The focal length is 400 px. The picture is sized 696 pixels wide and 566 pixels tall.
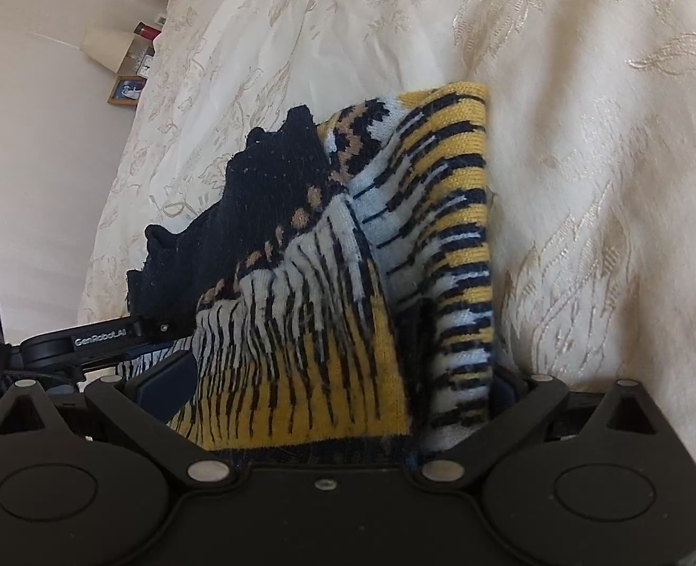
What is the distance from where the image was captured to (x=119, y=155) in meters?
1.477

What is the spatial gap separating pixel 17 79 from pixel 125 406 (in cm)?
200.3

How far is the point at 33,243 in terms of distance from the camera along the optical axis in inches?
45.41

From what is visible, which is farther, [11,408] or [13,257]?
[13,257]

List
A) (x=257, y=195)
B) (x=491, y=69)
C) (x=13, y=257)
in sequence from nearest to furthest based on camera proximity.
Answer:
(x=491, y=69) → (x=257, y=195) → (x=13, y=257)

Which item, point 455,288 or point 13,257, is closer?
point 455,288

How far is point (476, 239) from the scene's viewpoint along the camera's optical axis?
0.110m

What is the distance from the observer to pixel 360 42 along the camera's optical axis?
18.4 cm

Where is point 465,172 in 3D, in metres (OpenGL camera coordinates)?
(0.036, 0.033, -0.114)

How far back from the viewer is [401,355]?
126 mm

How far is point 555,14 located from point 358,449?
0.552ft

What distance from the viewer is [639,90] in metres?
0.081

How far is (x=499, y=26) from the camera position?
0.121 metres

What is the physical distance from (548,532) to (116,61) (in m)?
1.944

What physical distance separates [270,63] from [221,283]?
0.592 feet

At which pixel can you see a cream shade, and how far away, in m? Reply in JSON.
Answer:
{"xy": [103, 47], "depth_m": 1.270}

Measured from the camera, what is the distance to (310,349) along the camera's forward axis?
0.515 ft

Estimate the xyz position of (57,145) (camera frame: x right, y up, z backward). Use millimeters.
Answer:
(-1223, 572, -1273)
